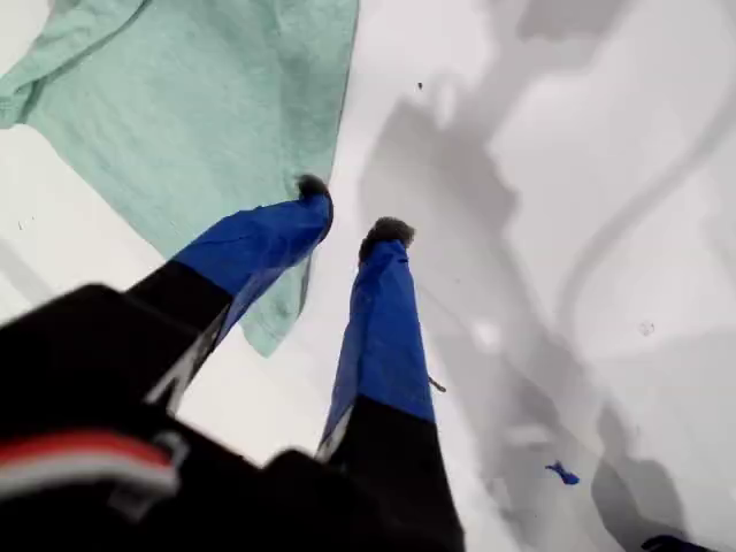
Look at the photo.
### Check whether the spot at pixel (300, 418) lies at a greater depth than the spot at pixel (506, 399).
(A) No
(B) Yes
B

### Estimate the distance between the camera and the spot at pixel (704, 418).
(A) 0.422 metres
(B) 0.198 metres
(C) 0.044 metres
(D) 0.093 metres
B

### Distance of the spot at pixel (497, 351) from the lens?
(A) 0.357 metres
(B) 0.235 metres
B

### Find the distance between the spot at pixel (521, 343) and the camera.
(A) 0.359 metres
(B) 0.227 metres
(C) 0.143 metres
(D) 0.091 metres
B

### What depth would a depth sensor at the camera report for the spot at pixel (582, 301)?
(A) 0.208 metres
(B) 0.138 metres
A

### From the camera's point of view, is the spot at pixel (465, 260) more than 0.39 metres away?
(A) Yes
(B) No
B

